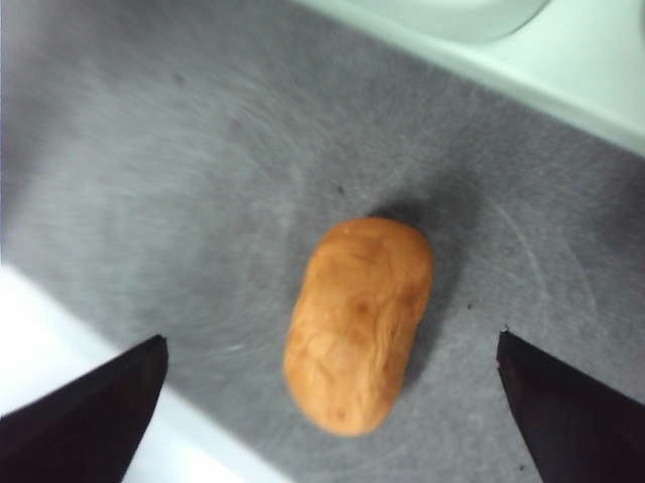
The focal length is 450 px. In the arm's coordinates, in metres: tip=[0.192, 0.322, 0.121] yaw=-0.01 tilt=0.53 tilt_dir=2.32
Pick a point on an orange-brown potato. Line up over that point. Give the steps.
Orange-brown potato: at (361, 321)
Going straight down, the gripper lands at: (379, 321)
Error right in the image: about -0.007 m
Error up in the image: about -0.001 m
Image right, in the arm's axes = (cos(yaw), sin(yaw)) = (cos(-0.01), sin(-0.01)) = (1.000, -0.010)
Image up, in the arm's axes = (-sin(yaw), cos(yaw)) = (0.010, 1.000)
Move = error right * image right + error up * image up = -0.007 * (1.000, -0.010) + (-0.001) * (0.010, 1.000) = (-0.007, -0.001) m
Goal = tip + move = (0.192, 0.322) + (-0.007, -0.001) = (0.185, 0.321) m
Length of the move = sqrt((-0.007)^2 + (-0.001)^2) = 0.007 m
Lined up already (within 0.02 m)? 0.007 < 0.02, so yes
